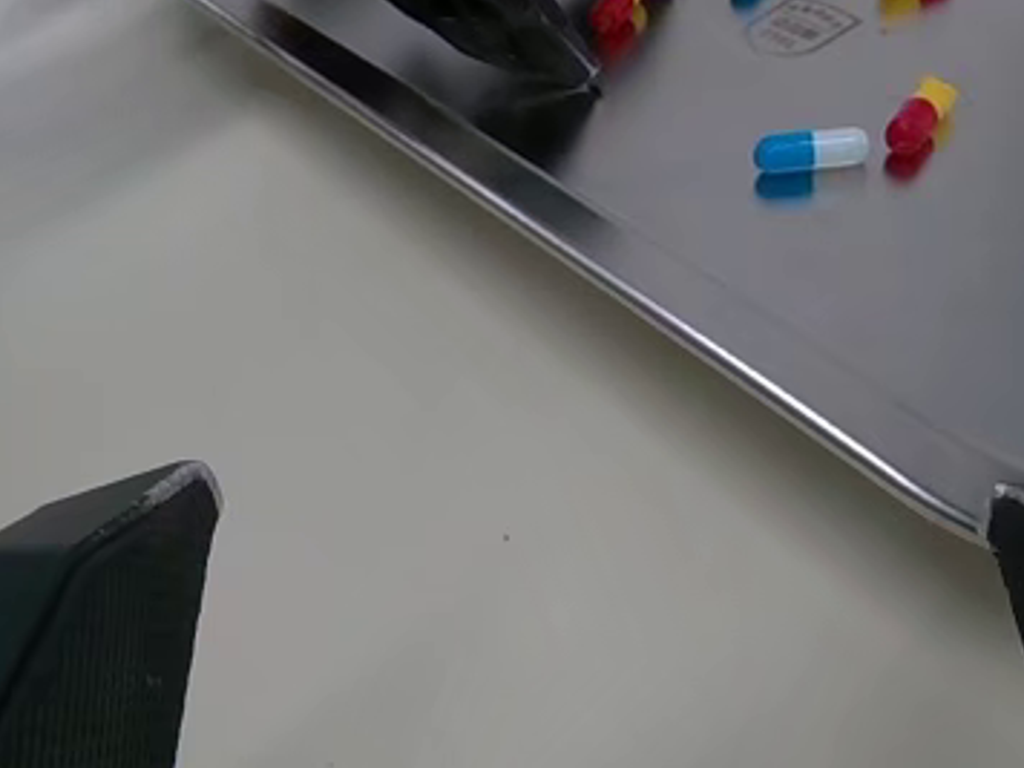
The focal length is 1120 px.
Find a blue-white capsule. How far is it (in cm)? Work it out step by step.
Position in the image: (789, 153)
Edges: (754, 154), (869, 147)
Apparent size = √((869 - 754)² + (154 - 147)²) = 115 px
True size ≈ 2.2 cm
Depth = focal length · true size / apparent size = 1120 · 2.2 / 115 = 21.4 cm
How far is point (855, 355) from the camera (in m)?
0.189
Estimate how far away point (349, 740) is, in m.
0.159
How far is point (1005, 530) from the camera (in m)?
0.100
